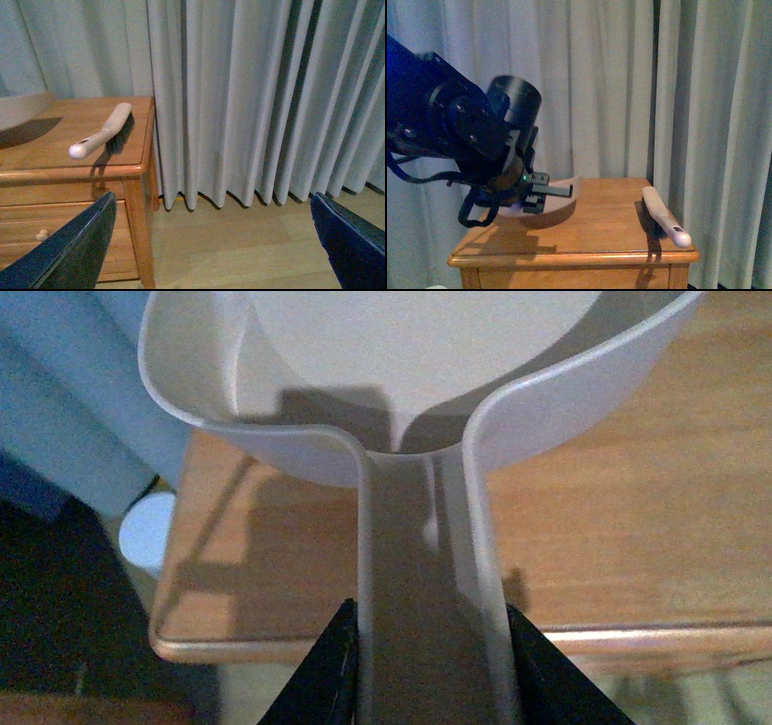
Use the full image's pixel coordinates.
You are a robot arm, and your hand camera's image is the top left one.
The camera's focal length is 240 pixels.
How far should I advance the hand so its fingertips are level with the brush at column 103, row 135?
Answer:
308 millimetres
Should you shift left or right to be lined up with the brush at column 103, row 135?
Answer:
left
